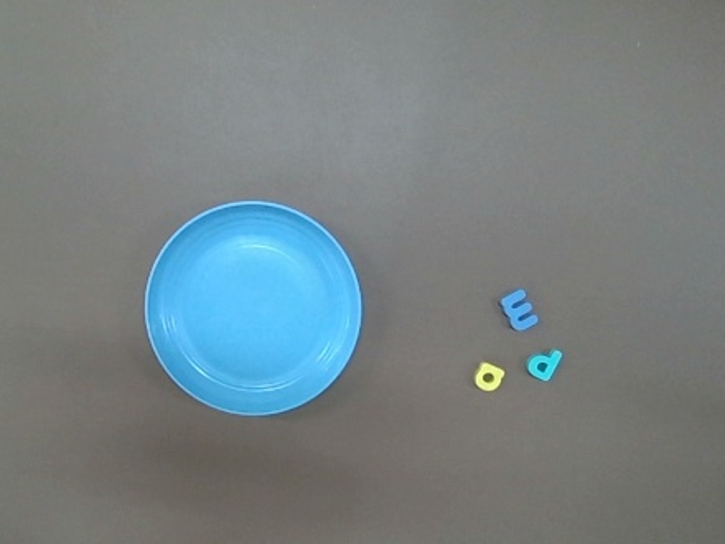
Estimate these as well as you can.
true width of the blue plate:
20 cm
